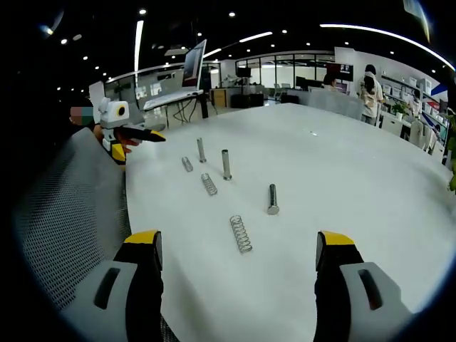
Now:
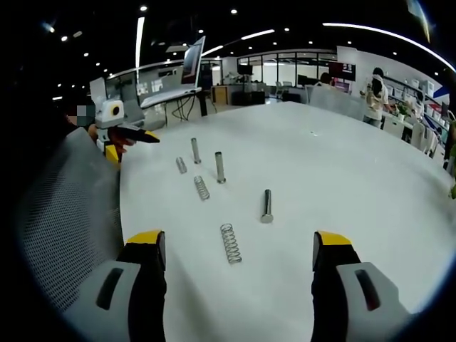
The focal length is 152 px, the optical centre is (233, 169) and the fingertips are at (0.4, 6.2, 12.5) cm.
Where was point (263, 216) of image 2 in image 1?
[270, 208]
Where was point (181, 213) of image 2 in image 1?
[189, 209]
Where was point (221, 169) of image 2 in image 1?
[227, 167]
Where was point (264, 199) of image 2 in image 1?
[269, 193]
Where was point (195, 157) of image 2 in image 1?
[201, 156]
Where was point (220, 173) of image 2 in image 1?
[226, 170]
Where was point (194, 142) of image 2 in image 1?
[200, 142]
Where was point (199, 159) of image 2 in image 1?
[205, 159]
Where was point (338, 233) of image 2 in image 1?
[341, 233]
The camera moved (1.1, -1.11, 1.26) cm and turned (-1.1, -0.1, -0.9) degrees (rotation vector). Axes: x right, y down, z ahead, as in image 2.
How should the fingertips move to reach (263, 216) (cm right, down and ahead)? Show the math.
Match in image 1: (270, 208)
Lens distortion: small
Corrected for the turn = (270, 208) rotated by (1.1, 0.1, 0.9) degrees = (270, 205)
Parallax in y = 205 - 216 = -11 px
Pixels from centre = 205 - 169 = 36 px
Depth = (focal length * move down - pixels from centre * move ahead) / parallax = (152 * (-1.11) - 36 * 1.26) / (-11) = (-168.72 - 45.36) / (-11) = -214.08 / (-11) = 19.5 cm
Right of the camera ≈ 4.1 cm
Down from the camera ≈ 6.4 cm
Offset = (right, down, depth) - fingertips = (4.1, 6.4, 19.5) - (0.4, 6.2, 12.5) = (3.7, 0.2, 7.0) cm
If I closed now, would that point be between the fingertips? no
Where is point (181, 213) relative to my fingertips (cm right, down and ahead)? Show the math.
Match in image 1: (189, 209)
Lens distortion: small
Corrected for the turn = (189, 209) rotated by (1.1, 0.1, 0.9) degrees = (189, 205)
Parallax in x = 189 - 181 = 8 px, too small to triangulate
Depth ≈ 21.6 cm
Right of the camera ≈ -8.1 cm
Down from the camera ≈ 6.8 cm
Offset = (right, down, depth) - fingertips = (-8.1, 6.8, 21.6) - (0.4, 6.2, 12.5) = (-8.5, 0.6, 9.1) cm
If I closed now, would that point be between the fingertips? no
